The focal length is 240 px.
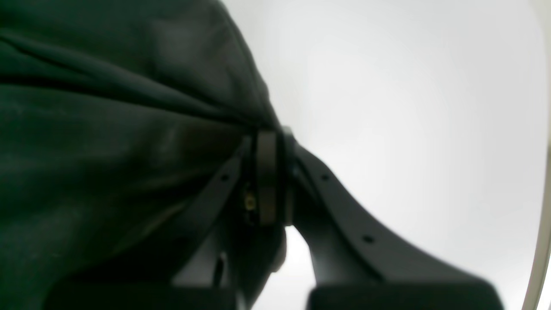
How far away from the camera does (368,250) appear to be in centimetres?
5.4

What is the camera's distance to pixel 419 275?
0.156ft

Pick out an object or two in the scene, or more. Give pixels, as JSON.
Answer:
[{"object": "T-shirt", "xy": [107, 129]}]

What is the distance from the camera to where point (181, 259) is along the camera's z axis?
5.3 cm

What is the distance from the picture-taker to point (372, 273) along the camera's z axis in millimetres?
49

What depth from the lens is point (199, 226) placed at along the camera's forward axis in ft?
0.210
